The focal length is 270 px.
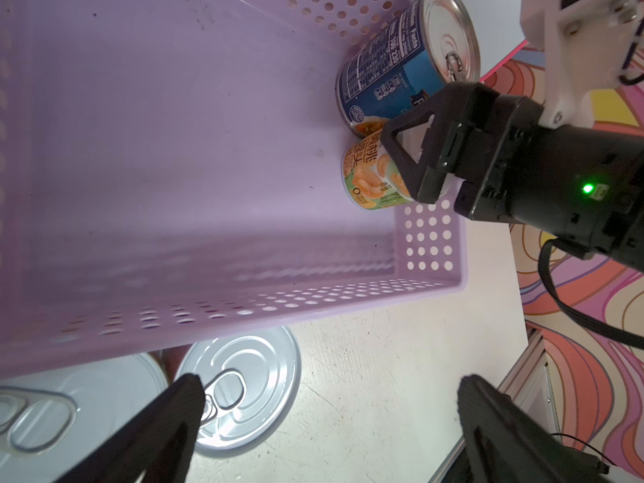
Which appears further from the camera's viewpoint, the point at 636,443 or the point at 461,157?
the point at 636,443

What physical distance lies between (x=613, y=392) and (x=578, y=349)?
0.259ft

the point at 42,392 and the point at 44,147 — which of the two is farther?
the point at 44,147

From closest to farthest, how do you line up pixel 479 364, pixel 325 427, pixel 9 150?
pixel 9 150, pixel 325 427, pixel 479 364

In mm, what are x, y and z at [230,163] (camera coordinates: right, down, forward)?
(-72, -58, 216)

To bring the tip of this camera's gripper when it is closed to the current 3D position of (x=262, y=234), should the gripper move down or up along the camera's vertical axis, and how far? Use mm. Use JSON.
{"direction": "up", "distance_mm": 55}

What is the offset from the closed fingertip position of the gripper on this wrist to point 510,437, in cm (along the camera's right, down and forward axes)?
(4.5, -0.2, -2.8)

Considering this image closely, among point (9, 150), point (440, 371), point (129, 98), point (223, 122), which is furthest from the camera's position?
point (440, 371)

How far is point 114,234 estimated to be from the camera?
173 mm

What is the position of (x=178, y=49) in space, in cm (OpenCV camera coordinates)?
(-10.5, -13.2, 19.9)

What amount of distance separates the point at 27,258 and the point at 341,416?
0.26m

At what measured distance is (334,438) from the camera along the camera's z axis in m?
0.26

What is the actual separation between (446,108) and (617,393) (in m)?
0.68

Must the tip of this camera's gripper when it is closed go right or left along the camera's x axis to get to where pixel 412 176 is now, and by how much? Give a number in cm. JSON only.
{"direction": "right", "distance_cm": 6.1}

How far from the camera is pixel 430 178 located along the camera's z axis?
17.7 cm

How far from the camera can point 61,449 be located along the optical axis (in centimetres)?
11.7

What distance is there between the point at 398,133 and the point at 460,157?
58 millimetres

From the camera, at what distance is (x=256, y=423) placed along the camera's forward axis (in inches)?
6.41

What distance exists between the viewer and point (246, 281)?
0.718 feet

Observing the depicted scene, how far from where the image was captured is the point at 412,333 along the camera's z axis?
0.34 m

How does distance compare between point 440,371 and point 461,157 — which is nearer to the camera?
point 461,157

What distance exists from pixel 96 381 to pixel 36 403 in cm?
1.9

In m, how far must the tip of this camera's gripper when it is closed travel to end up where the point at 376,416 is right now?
0.25

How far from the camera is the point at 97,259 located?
16.8 cm

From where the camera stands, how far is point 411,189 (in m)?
0.19

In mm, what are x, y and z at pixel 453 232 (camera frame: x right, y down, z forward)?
(131, -8, 265)

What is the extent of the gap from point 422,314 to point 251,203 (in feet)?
0.84
